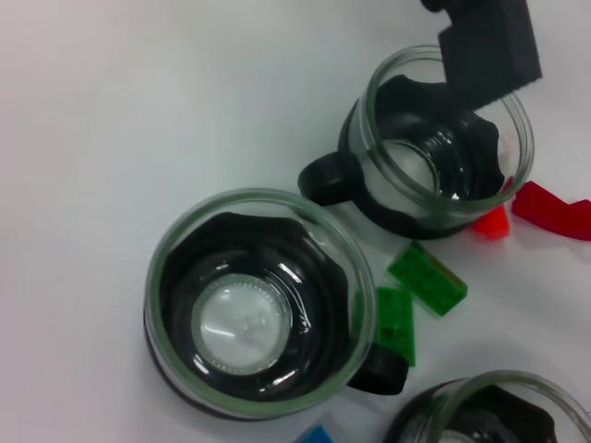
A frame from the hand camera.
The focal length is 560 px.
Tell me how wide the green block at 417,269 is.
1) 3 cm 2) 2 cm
2) 2 cm
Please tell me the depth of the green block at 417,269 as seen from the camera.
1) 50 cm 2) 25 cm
2) 25 cm
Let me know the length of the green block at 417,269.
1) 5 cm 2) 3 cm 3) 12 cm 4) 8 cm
2) 3 cm
